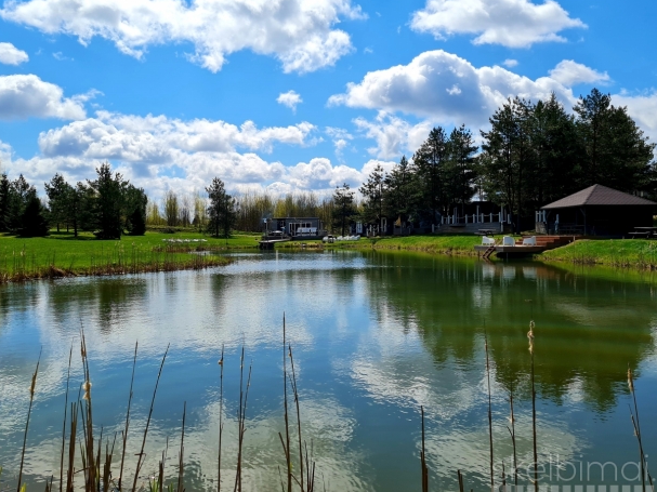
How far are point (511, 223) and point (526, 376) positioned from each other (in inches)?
1784

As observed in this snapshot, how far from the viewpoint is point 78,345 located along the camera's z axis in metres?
9.65

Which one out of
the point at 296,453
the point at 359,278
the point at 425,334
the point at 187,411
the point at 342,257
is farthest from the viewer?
the point at 342,257

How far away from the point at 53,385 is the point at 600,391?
7.74 metres

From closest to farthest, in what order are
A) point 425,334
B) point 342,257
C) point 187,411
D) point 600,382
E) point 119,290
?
point 187,411, point 600,382, point 425,334, point 119,290, point 342,257

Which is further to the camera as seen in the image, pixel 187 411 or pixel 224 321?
pixel 224 321

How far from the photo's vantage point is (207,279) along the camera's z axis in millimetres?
21493

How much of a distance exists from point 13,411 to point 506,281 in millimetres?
17974

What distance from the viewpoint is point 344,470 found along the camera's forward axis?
4838 millimetres

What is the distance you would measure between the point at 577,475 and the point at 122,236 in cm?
5656

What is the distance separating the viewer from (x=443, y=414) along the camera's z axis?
20.3 ft

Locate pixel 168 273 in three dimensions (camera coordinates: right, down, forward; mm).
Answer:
(-7879, 1327, 24189)

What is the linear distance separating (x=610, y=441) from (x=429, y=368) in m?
3.06

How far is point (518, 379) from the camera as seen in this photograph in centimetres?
755

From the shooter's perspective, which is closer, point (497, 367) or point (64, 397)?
point (64, 397)

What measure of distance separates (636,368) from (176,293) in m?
13.4

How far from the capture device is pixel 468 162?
53782 mm

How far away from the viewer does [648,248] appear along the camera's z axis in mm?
25631

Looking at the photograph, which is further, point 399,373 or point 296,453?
point 399,373

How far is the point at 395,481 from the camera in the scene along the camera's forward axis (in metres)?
4.66

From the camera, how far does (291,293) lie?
56.3 ft

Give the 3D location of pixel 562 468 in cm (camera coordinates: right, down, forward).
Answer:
(222, 212, 490)

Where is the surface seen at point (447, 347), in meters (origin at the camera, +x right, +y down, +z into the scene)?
(2.24, 1.91, 9.53)
